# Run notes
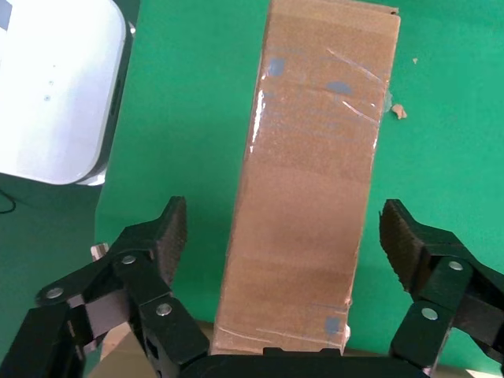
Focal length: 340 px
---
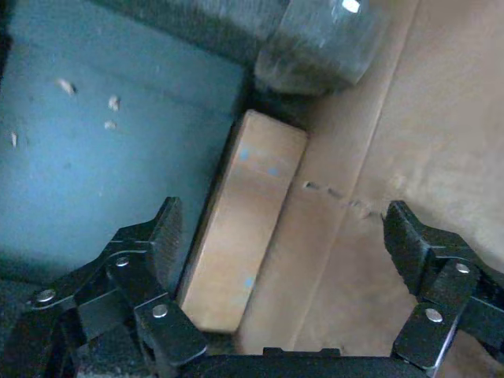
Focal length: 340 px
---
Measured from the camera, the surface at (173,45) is 254 mm away.
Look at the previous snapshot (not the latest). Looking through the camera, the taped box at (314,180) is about 143 mm away.
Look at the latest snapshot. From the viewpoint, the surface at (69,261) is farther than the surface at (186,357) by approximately 212 mm.
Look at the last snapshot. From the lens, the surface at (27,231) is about 272 mm away.
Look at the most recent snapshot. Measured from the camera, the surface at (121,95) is 262 mm away.
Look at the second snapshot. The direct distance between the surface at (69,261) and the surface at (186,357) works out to 252 mm.
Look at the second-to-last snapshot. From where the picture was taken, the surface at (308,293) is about 141 mm away.
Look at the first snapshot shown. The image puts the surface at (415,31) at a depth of 308 mm.
